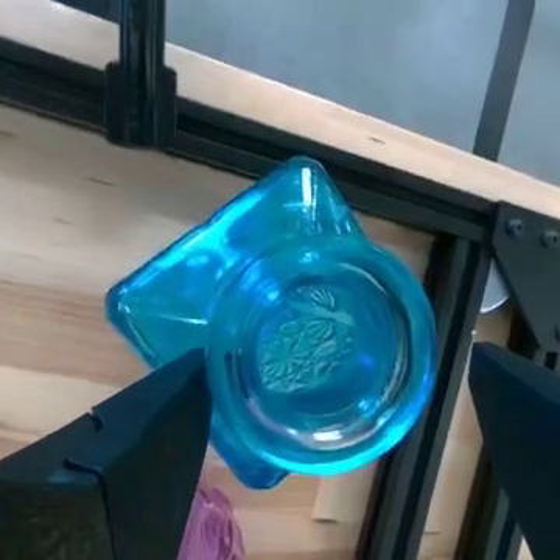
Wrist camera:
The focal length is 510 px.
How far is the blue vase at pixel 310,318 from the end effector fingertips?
about 14 millimeters
